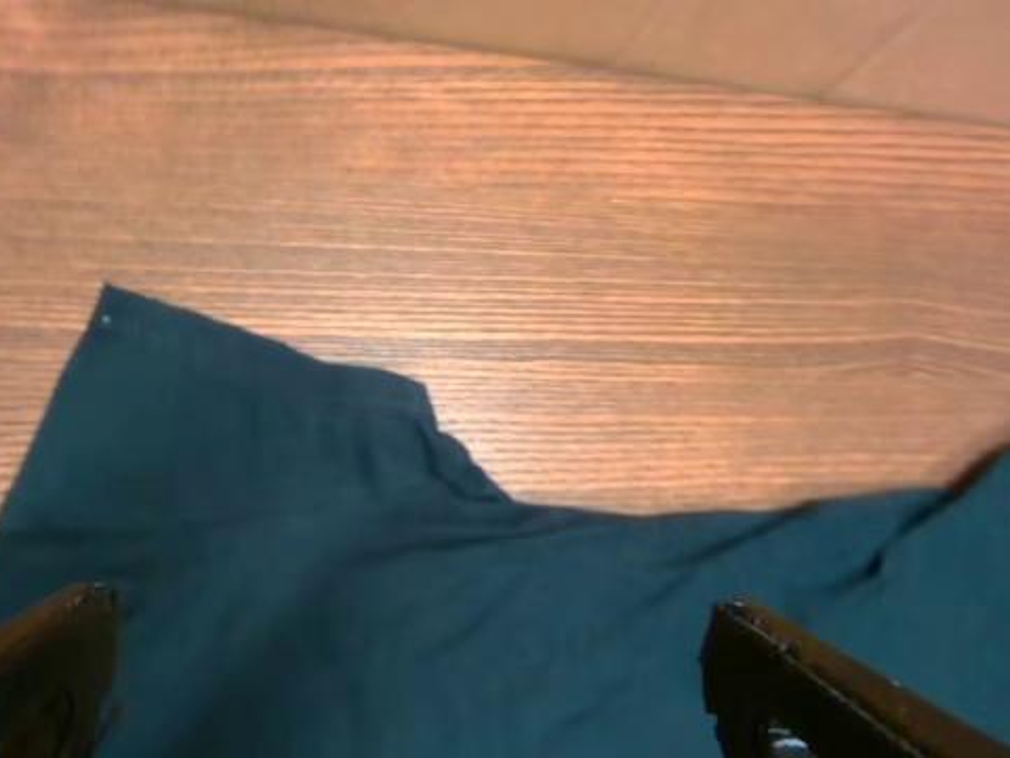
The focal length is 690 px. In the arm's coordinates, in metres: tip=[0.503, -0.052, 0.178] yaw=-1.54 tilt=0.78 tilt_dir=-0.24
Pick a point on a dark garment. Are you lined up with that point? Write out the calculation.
Dark garment: at (379, 611)
Going straight down, the gripper lands at: (292, 597)
Gap right in the image: about 0.035 m
Gap up in the image: about -0.005 m
Image right, in the arm's axes = (cos(yaw), sin(yaw)) = (cos(-1.54), sin(-1.54)) = (0.031, -1.000)
Image up, in the arm's axes = (-sin(yaw), cos(yaw)) = (1.000, 0.031)
Move = gap right * image right + gap up * image up = 0.035 * (0.031, -1.000) + (-0.005) * (1.000, 0.031) = (-0.004, -0.035) m
Goal = tip + move = (0.503, -0.052) + (-0.004, -0.035) = (0.499, -0.087) m
Length of the move = sqrt((-0.004)^2 + (-0.035)^2) = 0.035 m
Lined up (within 0.02 m)? 0.035 >= 0.02, so no
